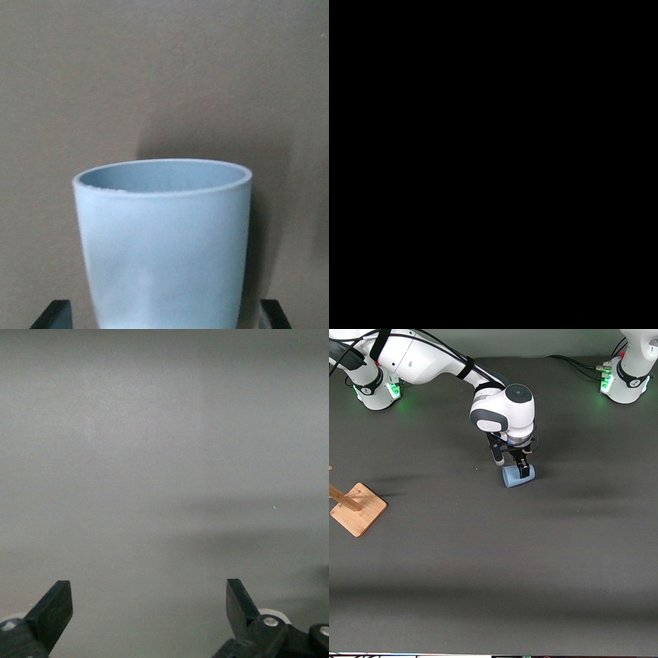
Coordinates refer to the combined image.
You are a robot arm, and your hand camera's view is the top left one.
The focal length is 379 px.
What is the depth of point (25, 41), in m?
0.218
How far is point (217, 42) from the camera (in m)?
0.201
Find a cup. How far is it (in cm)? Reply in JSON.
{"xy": [166, 271], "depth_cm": 14.6}
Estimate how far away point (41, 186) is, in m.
0.228
